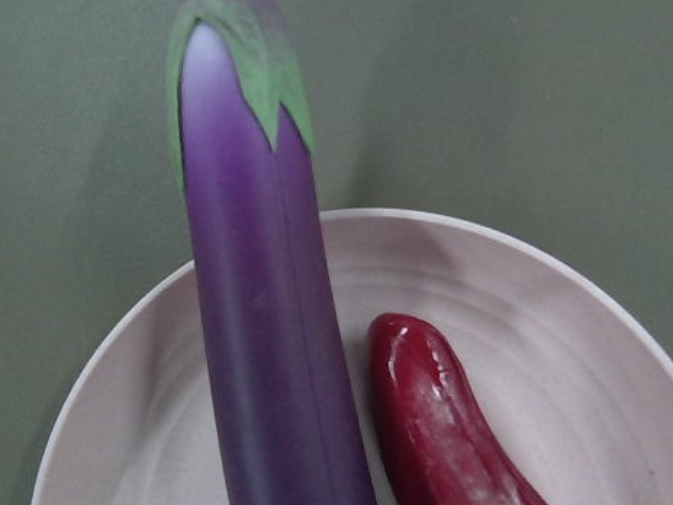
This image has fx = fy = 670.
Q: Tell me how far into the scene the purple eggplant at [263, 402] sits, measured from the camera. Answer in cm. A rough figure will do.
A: Roughly 17 cm from the viewpoint.
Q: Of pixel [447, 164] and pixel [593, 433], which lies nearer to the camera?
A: It's pixel [593, 433].
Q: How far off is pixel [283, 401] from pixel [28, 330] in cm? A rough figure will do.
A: Looks like 12 cm.
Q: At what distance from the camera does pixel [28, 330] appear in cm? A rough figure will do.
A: Somewhere near 24 cm.
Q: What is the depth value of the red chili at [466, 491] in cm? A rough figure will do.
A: Approximately 18 cm.
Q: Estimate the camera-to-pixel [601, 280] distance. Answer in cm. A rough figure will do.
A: 22 cm, roughly.
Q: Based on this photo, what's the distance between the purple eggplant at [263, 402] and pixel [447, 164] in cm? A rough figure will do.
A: Somewhere around 11 cm.
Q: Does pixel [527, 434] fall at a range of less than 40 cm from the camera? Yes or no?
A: yes
